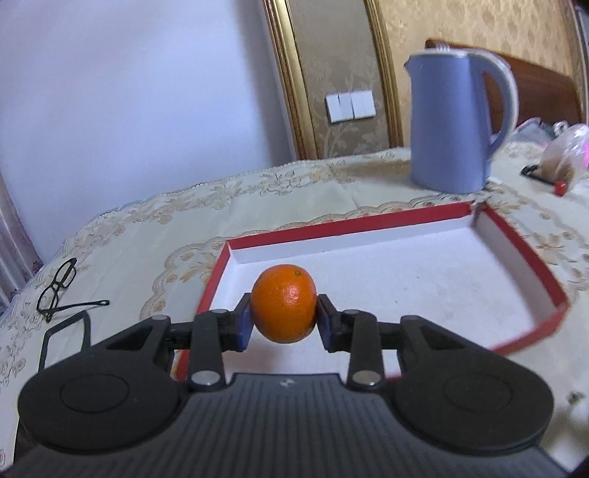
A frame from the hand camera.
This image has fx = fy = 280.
How much distance separates the camera from the orange?
Answer:
Approx. 5.0 inches.
Set the gripper width for the orange: how wide is it?
Answer:
Approx. 1.3 inches.
